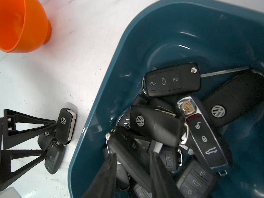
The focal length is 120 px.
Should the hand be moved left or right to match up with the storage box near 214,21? right
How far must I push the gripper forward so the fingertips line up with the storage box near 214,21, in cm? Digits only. 4.7
